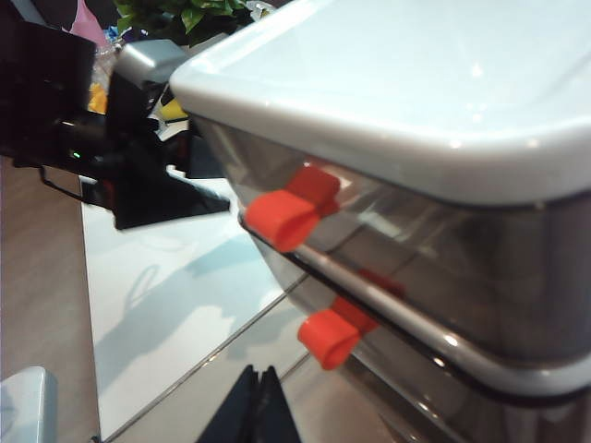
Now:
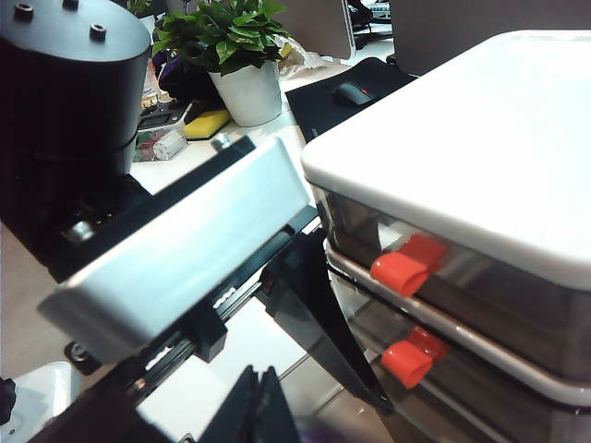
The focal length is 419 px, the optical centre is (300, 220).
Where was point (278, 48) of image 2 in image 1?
[249, 11]
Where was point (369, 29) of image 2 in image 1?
out of view
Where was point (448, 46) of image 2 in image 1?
out of view
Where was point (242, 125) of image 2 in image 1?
hidden
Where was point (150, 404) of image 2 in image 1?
[122, 409]
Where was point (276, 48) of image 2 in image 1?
[247, 11]
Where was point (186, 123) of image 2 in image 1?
[162, 104]
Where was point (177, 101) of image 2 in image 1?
hidden
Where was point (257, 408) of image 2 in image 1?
on the gripper
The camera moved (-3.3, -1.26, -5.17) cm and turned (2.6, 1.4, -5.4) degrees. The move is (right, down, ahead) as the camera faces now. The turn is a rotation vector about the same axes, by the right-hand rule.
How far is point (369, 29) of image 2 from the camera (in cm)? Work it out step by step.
Match in image 1: out of view, so can't triangulate
Estimated depth ≈ 126.8 cm
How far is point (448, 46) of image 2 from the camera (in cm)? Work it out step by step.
Match in image 1: out of view, so can't triangulate
Estimated depth ≈ 75.1 cm
